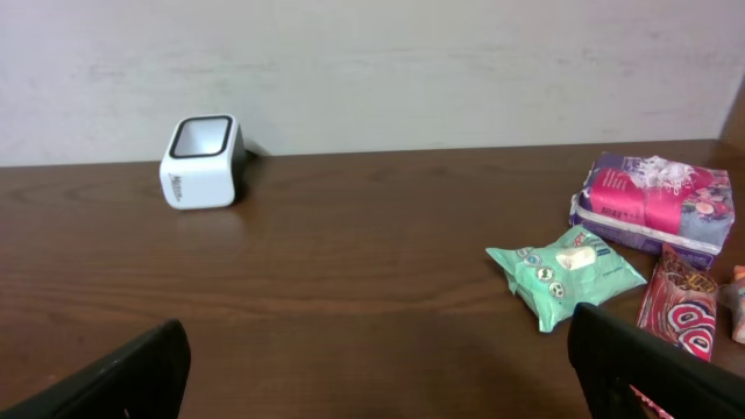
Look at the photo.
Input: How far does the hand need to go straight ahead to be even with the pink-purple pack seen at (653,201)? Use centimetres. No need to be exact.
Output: 26 cm.
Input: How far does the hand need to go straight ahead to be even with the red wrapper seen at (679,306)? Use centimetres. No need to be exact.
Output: 16 cm.
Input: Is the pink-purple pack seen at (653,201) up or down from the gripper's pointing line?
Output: Down.
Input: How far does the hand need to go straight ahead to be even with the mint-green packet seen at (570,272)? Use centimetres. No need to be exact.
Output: 19 cm.
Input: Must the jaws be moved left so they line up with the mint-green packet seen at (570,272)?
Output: No.
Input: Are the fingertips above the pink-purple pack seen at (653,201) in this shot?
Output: No.
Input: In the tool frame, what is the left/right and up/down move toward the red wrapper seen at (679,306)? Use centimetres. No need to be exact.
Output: 24 cm right, 12 cm down.
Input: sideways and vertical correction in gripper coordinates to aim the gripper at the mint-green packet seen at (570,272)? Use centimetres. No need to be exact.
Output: 16 cm right, 10 cm down.
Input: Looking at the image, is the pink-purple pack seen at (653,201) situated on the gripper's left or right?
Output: Right.
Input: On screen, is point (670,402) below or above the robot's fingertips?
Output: Below.
